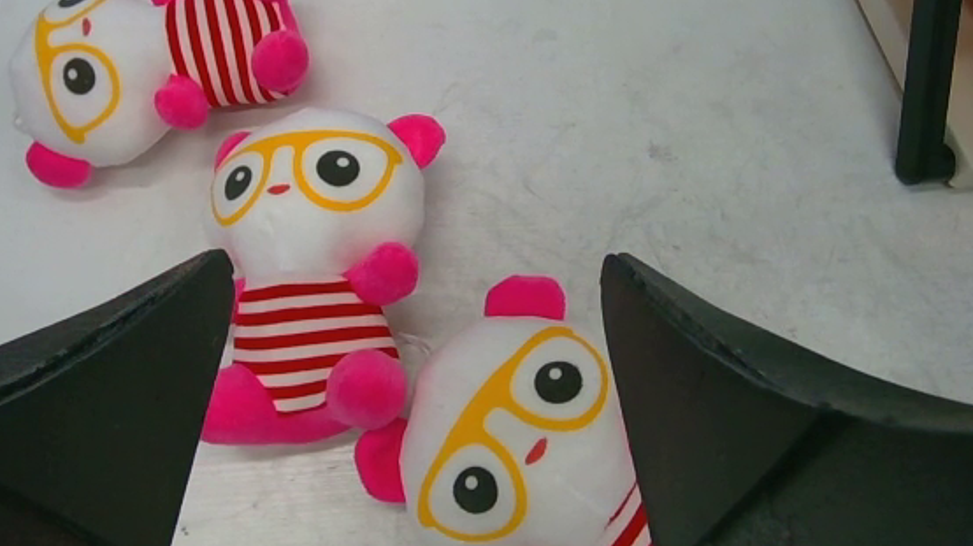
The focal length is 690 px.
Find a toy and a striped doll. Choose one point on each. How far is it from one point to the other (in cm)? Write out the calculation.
Toy: pixel (113, 69), depth ≈ 40.7 cm
Striped doll: pixel (315, 192), depth ≈ 35.1 cm
Gap across the image ≈ 14.9 cm
Depth gap = 40.7 − 35.1 = 5.6 cm
Straight-line distance = √(gap across the image² + depth gap²) = √(14.9² + 5.6²) = 15.9 cm
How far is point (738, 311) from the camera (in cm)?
40.6
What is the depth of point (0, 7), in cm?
52.3
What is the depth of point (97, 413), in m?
0.09
